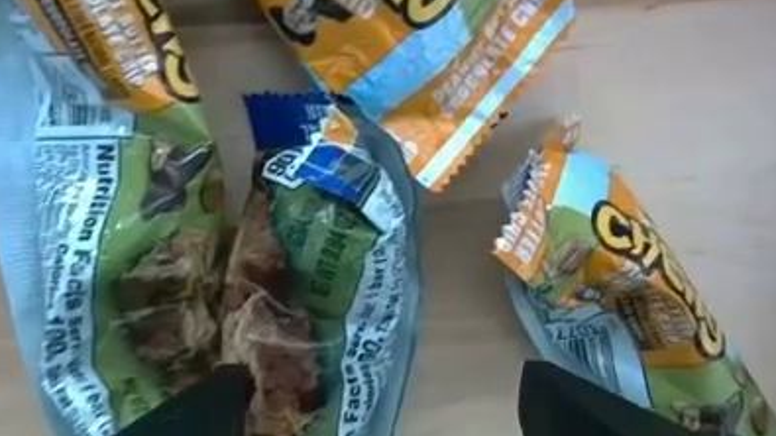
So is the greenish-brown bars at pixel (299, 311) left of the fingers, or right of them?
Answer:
From what I can see, left.
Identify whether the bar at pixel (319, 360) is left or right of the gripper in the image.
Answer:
Should be left.
